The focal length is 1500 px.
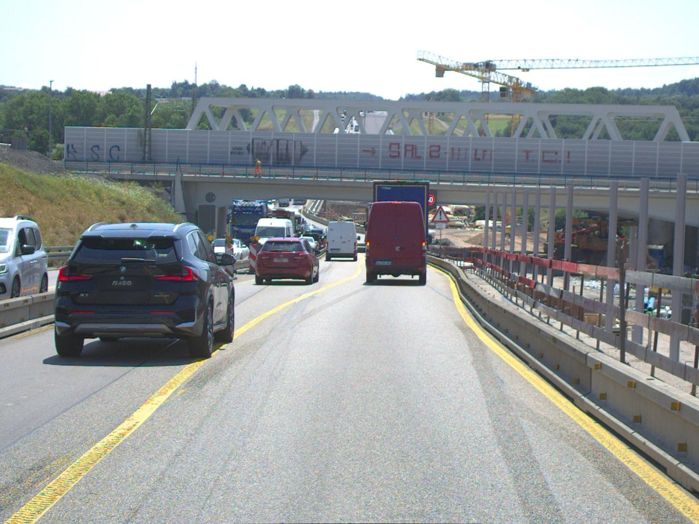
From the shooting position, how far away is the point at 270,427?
11.7m

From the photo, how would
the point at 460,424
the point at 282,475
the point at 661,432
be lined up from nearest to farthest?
the point at 282,475 < the point at 661,432 < the point at 460,424

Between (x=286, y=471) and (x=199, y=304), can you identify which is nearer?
(x=286, y=471)

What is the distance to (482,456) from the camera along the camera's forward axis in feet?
34.1

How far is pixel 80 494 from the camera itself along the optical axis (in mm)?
8659

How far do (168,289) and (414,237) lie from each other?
30632 millimetres

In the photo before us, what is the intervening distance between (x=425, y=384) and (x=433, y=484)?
19.8 ft

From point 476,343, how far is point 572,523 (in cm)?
1258

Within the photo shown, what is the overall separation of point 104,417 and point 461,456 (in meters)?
3.40

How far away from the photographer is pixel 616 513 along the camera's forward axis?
27.0 ft

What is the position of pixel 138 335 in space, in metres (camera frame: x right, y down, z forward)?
(-2.34, 0.81, 16.62)

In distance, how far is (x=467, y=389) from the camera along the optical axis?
14792mm

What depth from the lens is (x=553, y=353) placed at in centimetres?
1680

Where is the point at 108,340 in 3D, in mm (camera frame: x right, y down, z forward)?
(-2674, 864, 16596)

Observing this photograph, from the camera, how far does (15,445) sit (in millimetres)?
10565

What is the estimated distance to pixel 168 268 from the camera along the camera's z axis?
16.6 metres

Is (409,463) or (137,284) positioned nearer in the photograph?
(409,463)

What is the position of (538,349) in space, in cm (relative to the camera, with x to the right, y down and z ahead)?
(232, 107, 1845)

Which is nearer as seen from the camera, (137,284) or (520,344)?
(137,284)

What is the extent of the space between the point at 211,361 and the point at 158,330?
1.00 meters

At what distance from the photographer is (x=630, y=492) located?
901cm

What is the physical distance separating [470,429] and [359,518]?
379 cm

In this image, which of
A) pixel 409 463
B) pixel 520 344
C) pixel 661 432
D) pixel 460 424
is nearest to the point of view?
pixel 409 463
